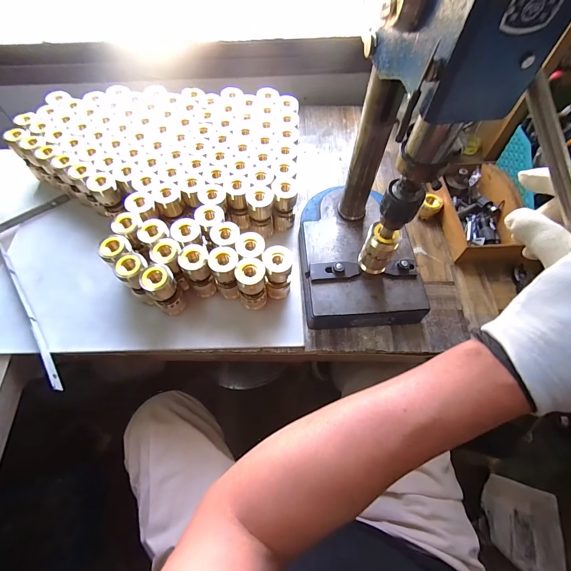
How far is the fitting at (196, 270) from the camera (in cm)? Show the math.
Endpoints: (190, 244), (203, 297)
True size ~ 8.2 cm
Size in the image = sqrt((203 - 190)**2 + (297 - 244)**2) = 55 px
Focal length ~ 320 px
Distance from the camera = focal length * true size / size in the image = 320 * 8.2 / 55 = 47.7 cm
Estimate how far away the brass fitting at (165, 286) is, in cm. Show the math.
Endpoints: (148, 266), (178, 314)
True size ~ 8.2 cm
Size in the image = sqrt((178 - 148)**2 + (314 - 266)**2) = 57 px
Distance from the camera = focal length * true size / size in the image = 320 * 8.2 / 57 = 46.0 cm
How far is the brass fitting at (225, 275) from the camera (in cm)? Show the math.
Endpoints: (225, 246), (226, 298)
True size ~ 7.8 cm
Size in the image = sqrt((226 - 225)**2 + (298 - 246)**2) = 52 px
Distance from the camera = focal length * true size / size in the image = 320 * 7.8 / 52 = 48.0 cm
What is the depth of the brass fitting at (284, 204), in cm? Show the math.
Endpoints: (284, 177), (284, 231)
True size ~ 9.2 cm
Size in the image = 231 - 177 = 54 px
Distance from the camera = focal length * true size / size in the image = 320 * 9.2 / 54 = 54.5 cm
